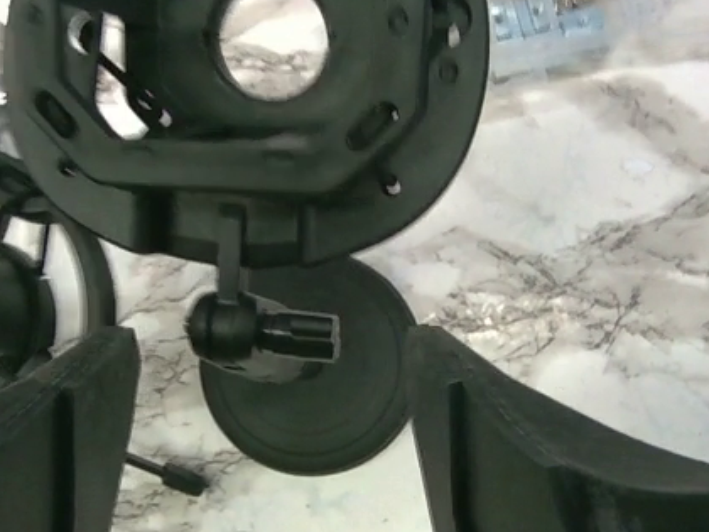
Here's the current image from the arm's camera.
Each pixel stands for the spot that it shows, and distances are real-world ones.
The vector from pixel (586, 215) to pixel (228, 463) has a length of 216 millimetres.
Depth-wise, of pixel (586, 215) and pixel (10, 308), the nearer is pixel (10, 308).
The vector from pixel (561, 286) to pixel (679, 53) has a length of 136 millimetres.
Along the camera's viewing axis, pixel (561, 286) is 332 millimetres out.
